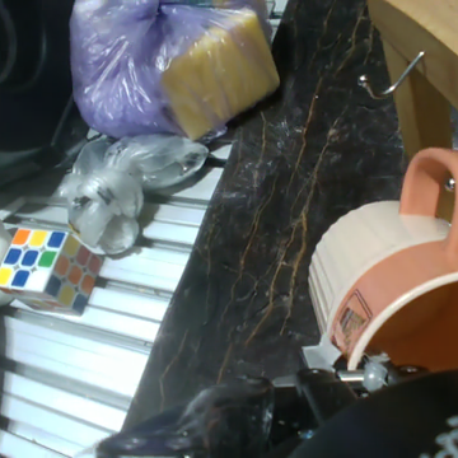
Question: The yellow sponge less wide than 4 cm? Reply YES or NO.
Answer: NO.

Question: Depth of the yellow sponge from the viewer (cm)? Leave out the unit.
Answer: 49.4

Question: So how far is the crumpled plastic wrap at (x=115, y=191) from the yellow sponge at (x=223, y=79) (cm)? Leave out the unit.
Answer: 13.3

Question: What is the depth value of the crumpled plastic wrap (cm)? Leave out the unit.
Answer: 48.6

